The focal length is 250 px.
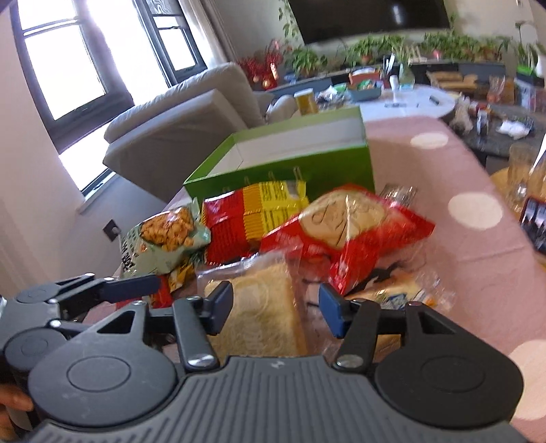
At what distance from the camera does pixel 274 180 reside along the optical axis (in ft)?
1.02

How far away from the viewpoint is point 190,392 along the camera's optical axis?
0.04 m

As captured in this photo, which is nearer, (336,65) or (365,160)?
(365,160)

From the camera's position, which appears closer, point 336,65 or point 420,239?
point 420,239

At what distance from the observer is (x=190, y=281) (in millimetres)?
288

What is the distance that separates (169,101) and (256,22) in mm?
2153

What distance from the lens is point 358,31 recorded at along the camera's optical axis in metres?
1.86

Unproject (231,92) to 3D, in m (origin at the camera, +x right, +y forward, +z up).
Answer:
(-0.133, 0.676, 0.402)

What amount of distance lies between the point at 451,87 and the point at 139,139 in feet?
7.57

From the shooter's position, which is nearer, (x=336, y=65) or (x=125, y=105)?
(x=125, y=105)

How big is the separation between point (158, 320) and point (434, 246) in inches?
9.85

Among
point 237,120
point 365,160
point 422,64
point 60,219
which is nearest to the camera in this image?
point 365,160

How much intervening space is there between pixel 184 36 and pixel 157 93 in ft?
2.80

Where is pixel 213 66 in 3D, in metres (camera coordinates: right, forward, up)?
(-0.604, 2.038, 1.544)

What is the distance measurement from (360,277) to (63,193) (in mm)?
1216

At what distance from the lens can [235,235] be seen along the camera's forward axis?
0.27 metres

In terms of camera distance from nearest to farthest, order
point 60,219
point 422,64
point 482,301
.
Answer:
point 482,301, point 60,219, point 422,64

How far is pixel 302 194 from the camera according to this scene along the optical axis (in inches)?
11.22

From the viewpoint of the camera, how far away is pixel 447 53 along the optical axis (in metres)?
1.63

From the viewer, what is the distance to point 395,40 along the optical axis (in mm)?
1747

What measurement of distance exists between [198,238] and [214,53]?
7.929 feet

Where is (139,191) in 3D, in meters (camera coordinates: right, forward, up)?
(-0.788, 1.301, 0.204)

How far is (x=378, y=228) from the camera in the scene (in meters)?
0.20
